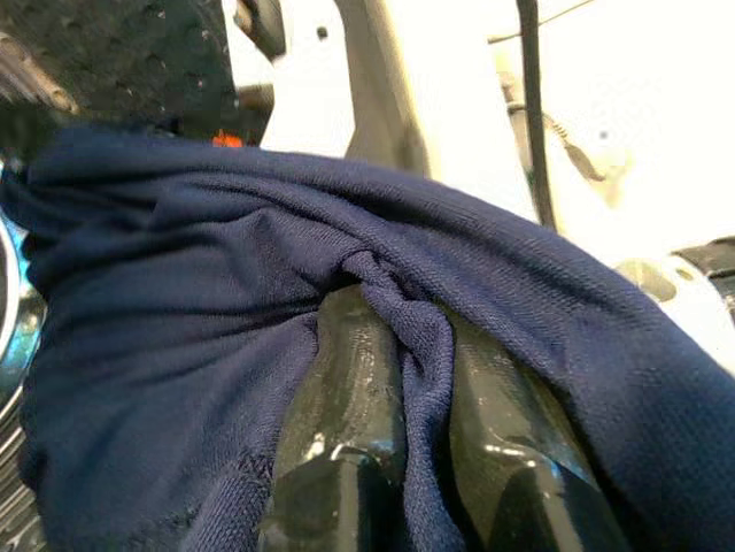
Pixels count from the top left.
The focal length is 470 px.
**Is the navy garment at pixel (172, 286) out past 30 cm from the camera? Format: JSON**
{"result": false}

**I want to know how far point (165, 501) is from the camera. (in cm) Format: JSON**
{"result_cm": 9.5}

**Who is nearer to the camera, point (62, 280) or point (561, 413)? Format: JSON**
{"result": "point (561, 413)"}

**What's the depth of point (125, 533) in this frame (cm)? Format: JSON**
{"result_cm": 9.8}

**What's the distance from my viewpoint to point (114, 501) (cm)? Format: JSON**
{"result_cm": 10.4}

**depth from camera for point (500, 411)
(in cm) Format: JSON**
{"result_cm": 6.0}

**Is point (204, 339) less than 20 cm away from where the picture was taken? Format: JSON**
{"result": true}

